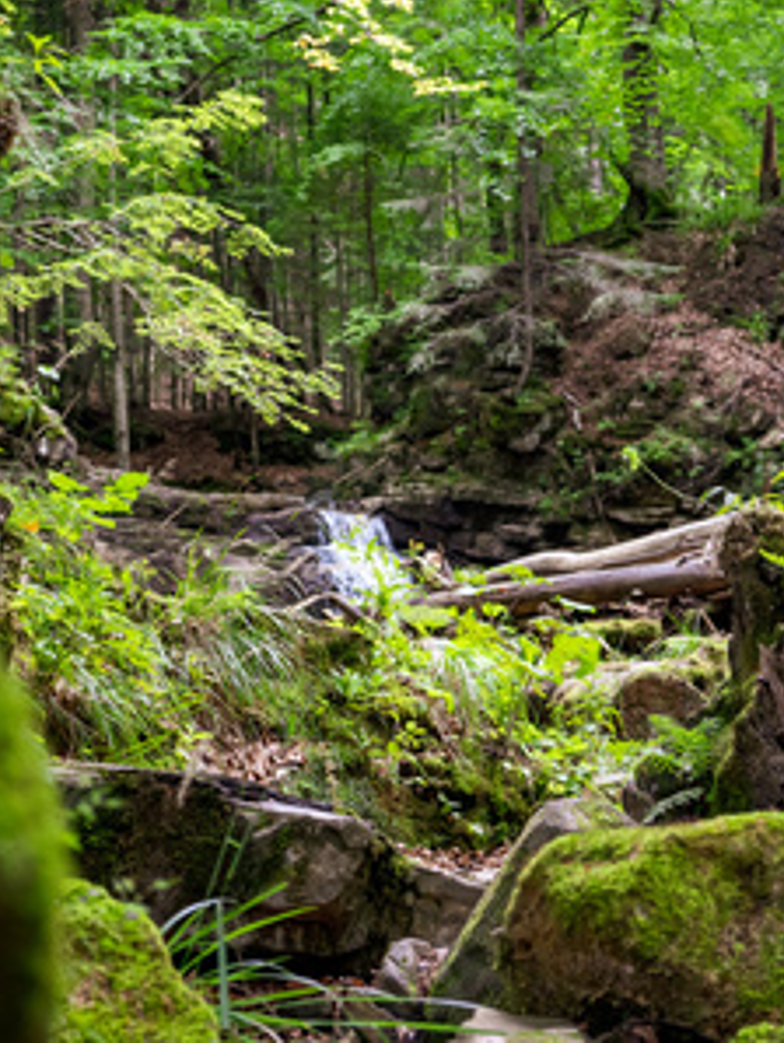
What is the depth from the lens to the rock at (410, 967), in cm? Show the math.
Edges: (423, 940), (394, 994)
Actual size across the line of sight ~ 16.1 cm
Apparent size = sqrt((423 - 394)**2 + (994 - 940)**2) = 61 px
Focal length ~ 990 px
Distance = focal length * actual size / apparent size = 990 * 16.1 / 61 = 261.3 cm
